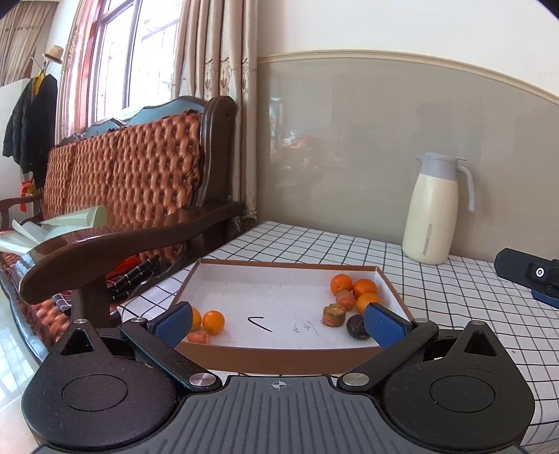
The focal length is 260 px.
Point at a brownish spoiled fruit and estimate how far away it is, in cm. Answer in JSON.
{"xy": [334, 314], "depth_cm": 36.9}
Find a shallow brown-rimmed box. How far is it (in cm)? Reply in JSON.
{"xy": [280, 356], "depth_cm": 27.8}
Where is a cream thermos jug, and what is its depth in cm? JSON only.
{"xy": [433, 210], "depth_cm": 54.6}
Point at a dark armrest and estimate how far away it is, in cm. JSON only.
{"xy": [122, 244], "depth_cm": 42.6}
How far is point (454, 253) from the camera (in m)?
0.66
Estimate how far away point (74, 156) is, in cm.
111.0
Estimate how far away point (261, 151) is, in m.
0.84
